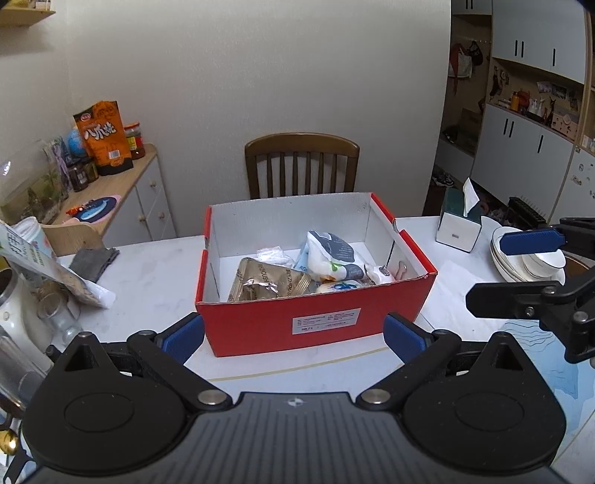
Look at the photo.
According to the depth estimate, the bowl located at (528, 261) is 386 mm from the camera.
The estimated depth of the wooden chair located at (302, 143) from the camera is 1050 mm.
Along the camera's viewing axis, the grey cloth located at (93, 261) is 461 mm out.
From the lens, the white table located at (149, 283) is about 436 mm away.
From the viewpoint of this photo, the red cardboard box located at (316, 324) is 315 mm away.
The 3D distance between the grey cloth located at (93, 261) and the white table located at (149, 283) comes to 163 mm.
